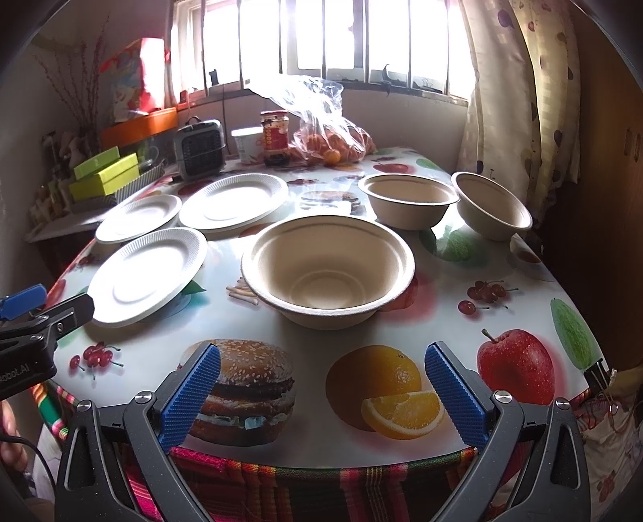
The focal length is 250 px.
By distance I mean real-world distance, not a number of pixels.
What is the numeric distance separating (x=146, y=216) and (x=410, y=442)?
1.628 feet

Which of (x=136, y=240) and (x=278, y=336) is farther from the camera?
(x=136, y=240)

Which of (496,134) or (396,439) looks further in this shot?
(496,134)

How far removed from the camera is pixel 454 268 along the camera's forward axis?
240 mm

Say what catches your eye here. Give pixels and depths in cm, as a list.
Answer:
- heater (199, 149): 45.8 cm

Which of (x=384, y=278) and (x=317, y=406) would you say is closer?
(x=317, y=406)

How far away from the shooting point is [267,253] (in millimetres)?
207

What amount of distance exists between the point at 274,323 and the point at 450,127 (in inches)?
33.82

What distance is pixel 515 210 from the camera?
27.2 cm

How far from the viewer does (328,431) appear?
4.98 inches

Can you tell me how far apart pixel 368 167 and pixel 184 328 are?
501mm

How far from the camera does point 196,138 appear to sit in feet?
1.440

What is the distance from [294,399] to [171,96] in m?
1.047

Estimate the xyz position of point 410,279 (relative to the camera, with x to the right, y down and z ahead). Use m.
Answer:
(0.060, 0.004, 0.160)

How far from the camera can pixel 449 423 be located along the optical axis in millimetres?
121

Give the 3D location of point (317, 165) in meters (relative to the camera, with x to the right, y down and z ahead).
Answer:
(-0.007, -0.249, 0.533)

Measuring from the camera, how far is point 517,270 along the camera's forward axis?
226 mm

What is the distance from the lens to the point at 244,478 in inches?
4.05
